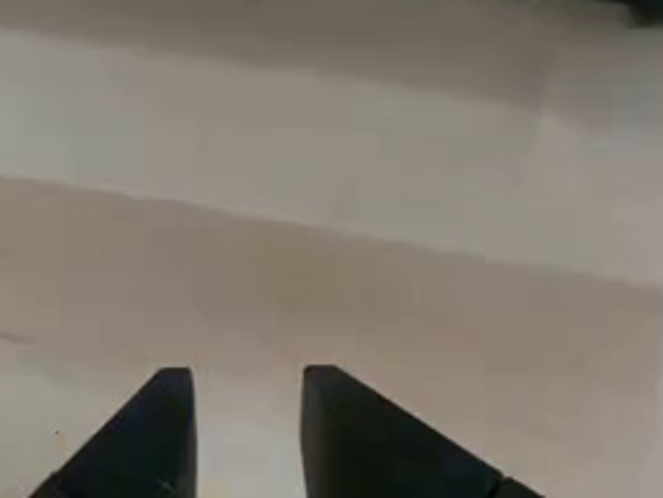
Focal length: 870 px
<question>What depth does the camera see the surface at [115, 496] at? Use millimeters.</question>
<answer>70 millimeters</answer>
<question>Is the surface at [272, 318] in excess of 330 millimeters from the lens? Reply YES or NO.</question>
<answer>NO</answer>
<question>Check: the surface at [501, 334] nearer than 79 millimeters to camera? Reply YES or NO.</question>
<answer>NO</answer>
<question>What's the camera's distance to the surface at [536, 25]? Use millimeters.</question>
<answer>178 millimeters</answer>
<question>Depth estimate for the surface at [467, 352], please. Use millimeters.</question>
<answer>182 millimeters</answer>
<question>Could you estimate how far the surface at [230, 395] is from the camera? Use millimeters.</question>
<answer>183 millimeters</answer>
